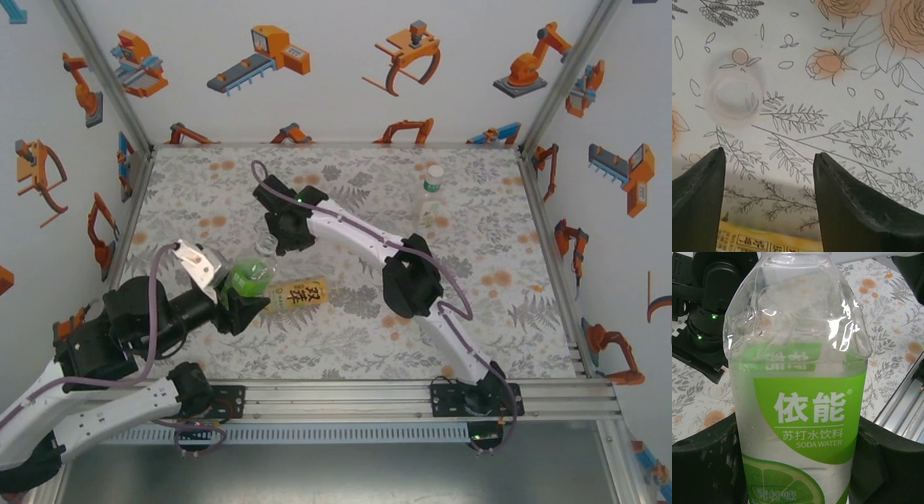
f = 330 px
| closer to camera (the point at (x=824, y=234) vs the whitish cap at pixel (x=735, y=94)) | the point at (x=824, y=234) |
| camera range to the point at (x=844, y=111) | 20 cm |
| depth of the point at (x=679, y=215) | 8 cm |
